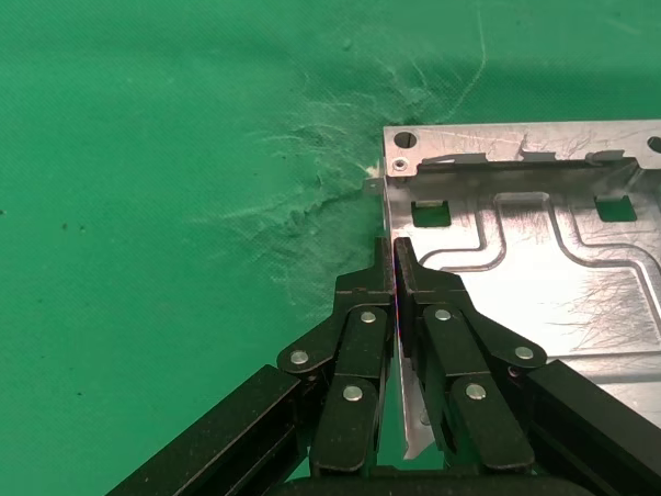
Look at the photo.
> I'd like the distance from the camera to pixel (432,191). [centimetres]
about 17.3 centimetres
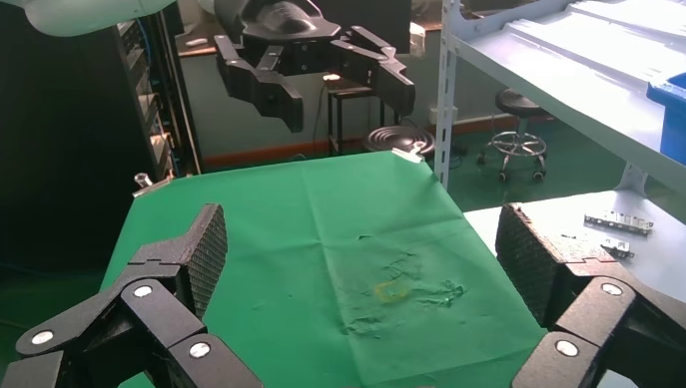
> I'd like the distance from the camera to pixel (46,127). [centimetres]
about 158.3 centimetres
